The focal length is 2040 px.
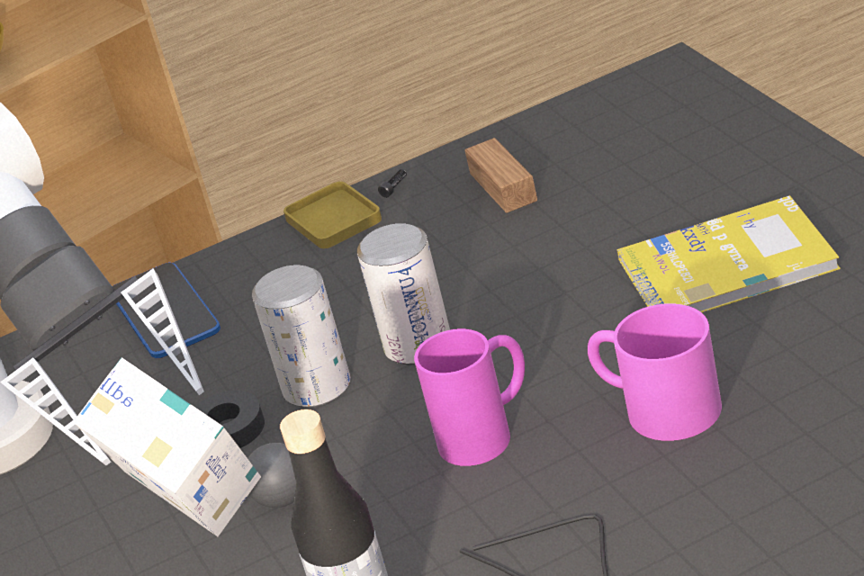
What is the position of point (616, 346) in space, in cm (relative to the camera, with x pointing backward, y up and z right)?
(-174.1, -4.9, 15.7)

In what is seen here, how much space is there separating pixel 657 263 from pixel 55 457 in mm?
601

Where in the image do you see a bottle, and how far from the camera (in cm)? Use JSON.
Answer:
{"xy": [327, 507], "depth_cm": 151.9}

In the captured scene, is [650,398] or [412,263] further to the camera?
[412,263]

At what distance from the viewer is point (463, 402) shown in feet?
5.739

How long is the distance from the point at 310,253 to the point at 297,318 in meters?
0.292

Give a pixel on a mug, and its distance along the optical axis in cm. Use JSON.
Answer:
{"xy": [668, 383], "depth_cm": 172.4}

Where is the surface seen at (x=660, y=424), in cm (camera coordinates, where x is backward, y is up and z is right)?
(-175.2, -11.7, 19.5)

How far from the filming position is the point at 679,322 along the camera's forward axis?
1780mm

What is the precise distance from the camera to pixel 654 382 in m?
1.726

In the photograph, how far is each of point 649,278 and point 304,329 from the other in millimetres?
337

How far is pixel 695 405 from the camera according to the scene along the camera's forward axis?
5.717 feet

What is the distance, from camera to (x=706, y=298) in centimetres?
189.6

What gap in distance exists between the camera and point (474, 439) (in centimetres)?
177.2

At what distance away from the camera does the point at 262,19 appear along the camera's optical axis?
4.647 m

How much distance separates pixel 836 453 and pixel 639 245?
36.6 centimetres

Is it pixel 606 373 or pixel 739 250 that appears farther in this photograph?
pixel 739 250

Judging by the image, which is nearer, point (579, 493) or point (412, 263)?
point (579, 493)

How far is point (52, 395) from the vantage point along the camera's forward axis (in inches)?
63.70
